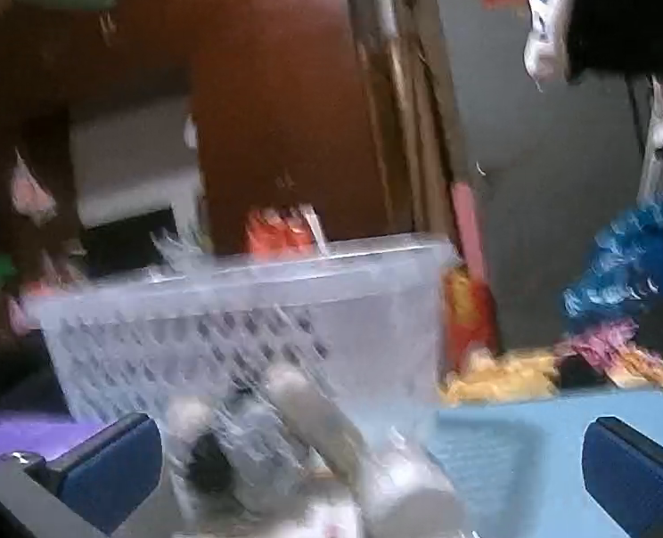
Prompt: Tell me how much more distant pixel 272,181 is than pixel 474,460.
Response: Roughly 2.369 meters

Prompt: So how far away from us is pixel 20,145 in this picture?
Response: Roughly 3.255 meters

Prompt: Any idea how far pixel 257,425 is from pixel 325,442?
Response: Roughly 0.052 meters

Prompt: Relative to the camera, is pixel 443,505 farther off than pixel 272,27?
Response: No

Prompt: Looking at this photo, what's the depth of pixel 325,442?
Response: Roughly 0.315 meters

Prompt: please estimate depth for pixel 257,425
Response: Roughly 0.275 meters

